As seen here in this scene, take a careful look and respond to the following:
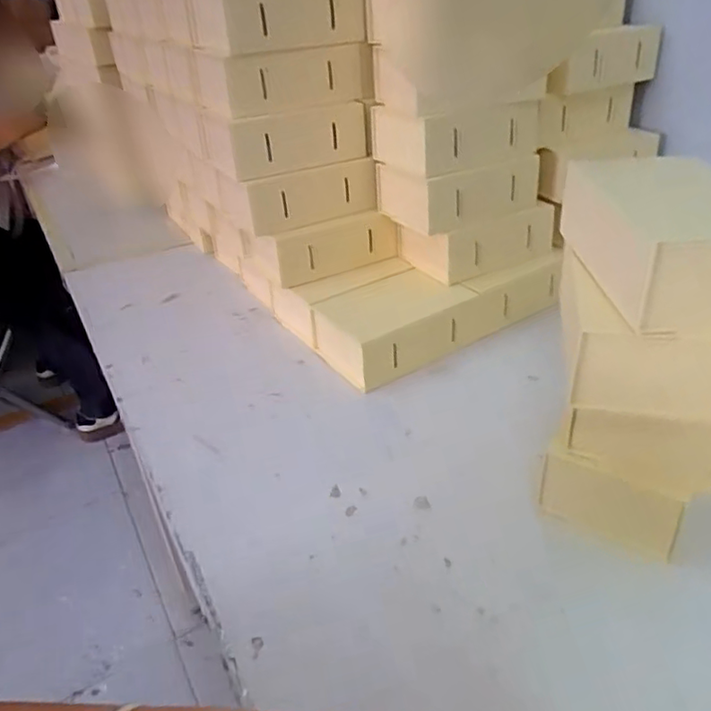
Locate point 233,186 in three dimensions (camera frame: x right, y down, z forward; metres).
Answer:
(-0.131, -0.182, 0.650)

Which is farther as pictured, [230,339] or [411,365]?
[230,339]

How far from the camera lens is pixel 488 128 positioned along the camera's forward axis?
63.7 cm

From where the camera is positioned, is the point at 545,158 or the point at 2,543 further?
the point at 2,543

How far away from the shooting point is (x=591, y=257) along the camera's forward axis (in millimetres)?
495

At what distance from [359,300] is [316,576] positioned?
1.031 feet

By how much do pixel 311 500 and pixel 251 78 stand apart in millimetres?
429

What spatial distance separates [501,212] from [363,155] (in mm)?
175

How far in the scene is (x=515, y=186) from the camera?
0.685 m

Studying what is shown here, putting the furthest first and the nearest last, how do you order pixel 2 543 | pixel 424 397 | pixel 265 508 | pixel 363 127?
pixel 2 543 > pixel 363 127 > pixel 424 397 > pixel 265 508

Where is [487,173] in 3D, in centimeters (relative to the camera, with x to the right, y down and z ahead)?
(14.8, -20.4, 66.1)

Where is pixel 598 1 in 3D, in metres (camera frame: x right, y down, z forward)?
(0.263, -0.383, 0.623)

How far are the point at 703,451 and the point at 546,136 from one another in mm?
437

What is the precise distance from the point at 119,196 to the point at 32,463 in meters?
0.755

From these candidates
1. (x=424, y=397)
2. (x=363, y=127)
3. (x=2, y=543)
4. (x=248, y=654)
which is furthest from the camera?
(x=2, y=543)

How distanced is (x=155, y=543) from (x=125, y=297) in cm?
84.0

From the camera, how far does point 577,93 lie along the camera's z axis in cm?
68.5

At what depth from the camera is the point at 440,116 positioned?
0.612 metres

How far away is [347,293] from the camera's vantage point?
68.5 centimetres

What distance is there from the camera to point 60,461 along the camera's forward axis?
1.652 meters

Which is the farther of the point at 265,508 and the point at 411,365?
the point at 411,365

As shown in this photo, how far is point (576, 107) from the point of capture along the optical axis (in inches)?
27.36

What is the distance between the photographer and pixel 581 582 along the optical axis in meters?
0.425
